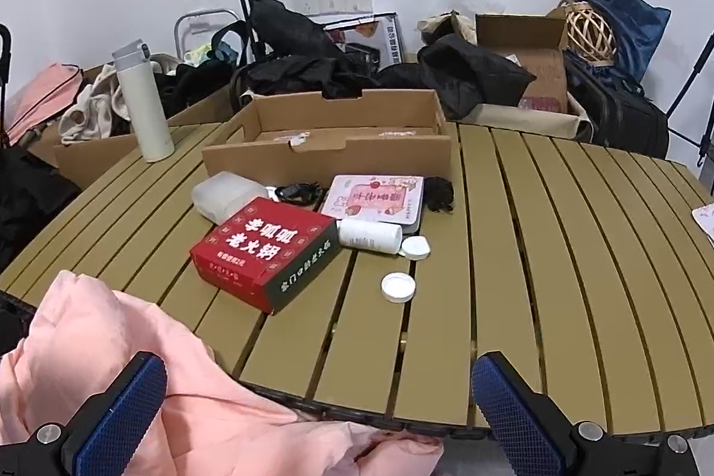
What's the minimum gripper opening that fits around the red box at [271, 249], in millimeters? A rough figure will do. 114
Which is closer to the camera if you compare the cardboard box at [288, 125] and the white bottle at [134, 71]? white bottle
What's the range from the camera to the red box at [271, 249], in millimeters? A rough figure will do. 328
